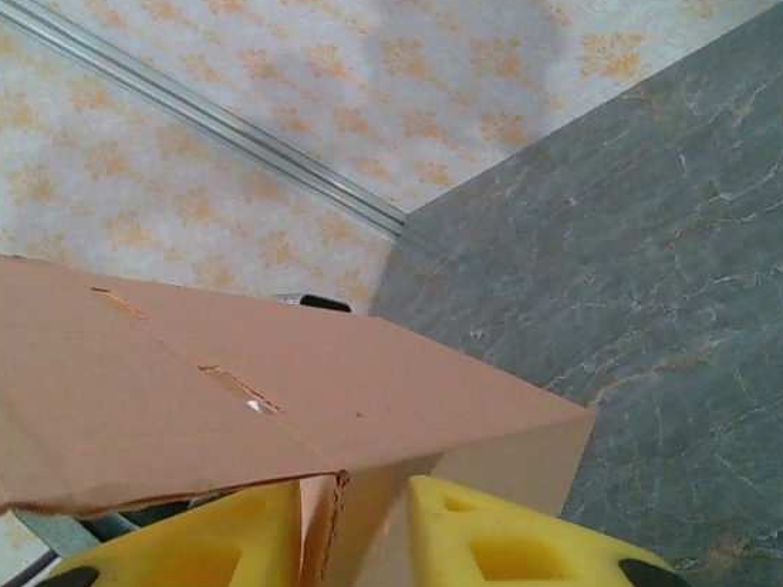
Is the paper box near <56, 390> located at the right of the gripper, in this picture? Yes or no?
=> no
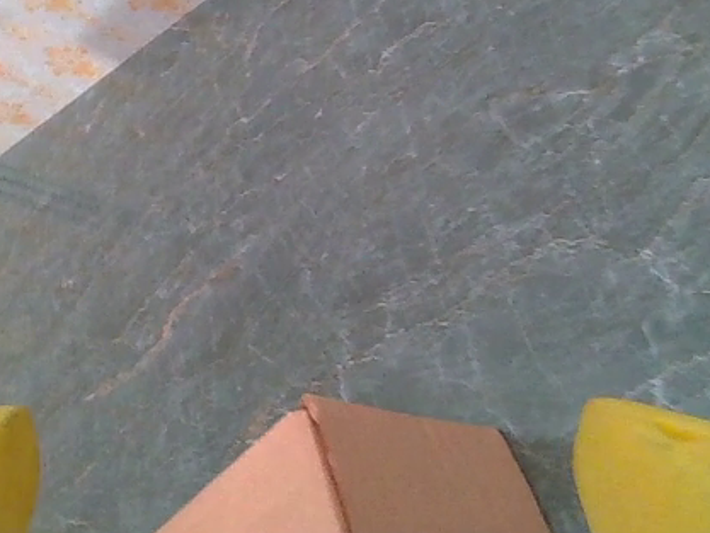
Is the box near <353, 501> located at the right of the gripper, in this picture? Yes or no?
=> yes
